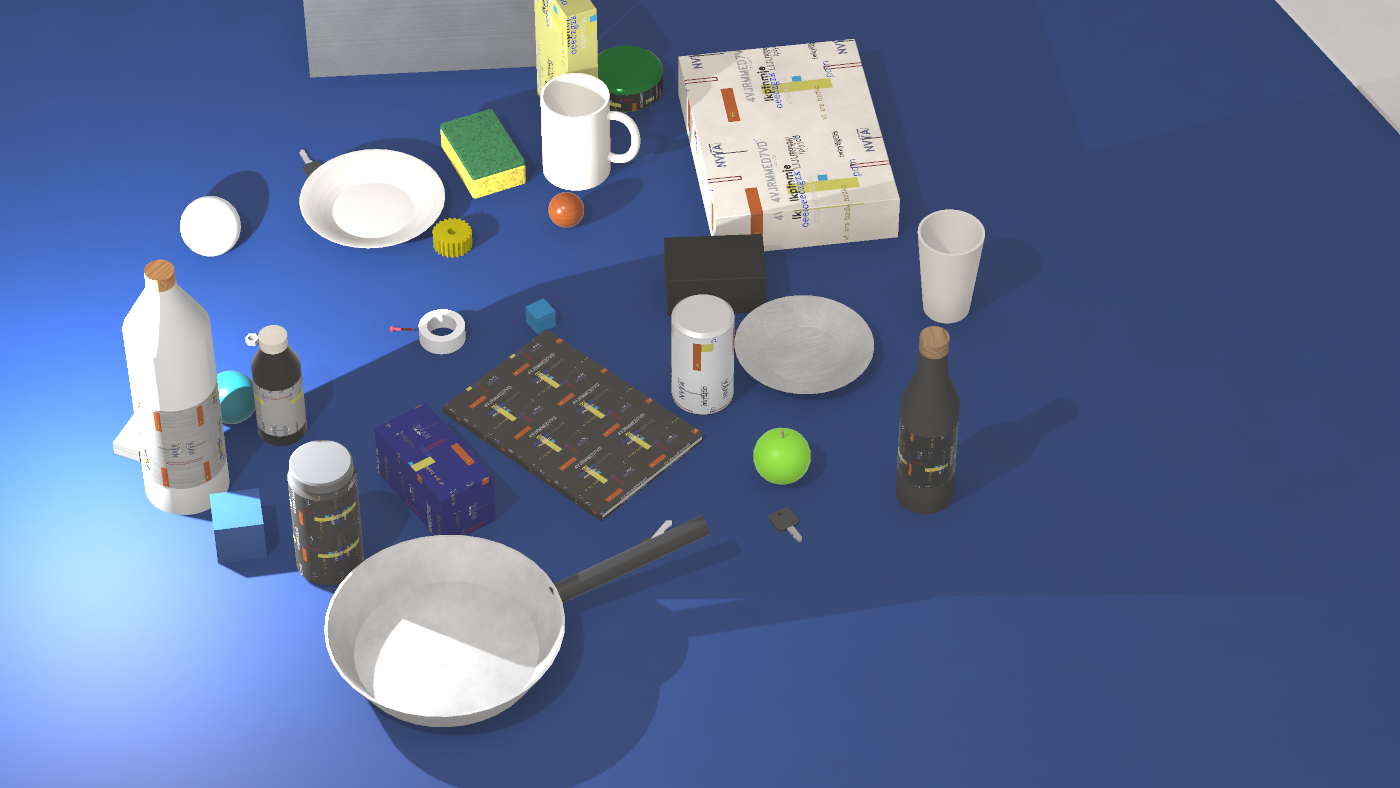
Query: Tell me how far into the scene the plate at <372, 198> sits, measured from the camera. Use feet. Roughly is fine.
Result: 14 ft
Query: Work out how far the can at <631, 77> is from the camera's viewpoint. Use feet. Roughly is fine.
Result: 15 ft
Query: How far does the book at <573, 424> lie from the point of view of this shot, in feet? Roughly is fine.
Result: 14 ft
Query: How far does the surface at <918, 434> lie from the point of view of this shot, in feet? Roughly is fine.
Result: 13 ft
Query: What depth would a depth sensor at the camera report for the cup at <949, 263>, in feet? Roughly is fine.
Result: 14 ft
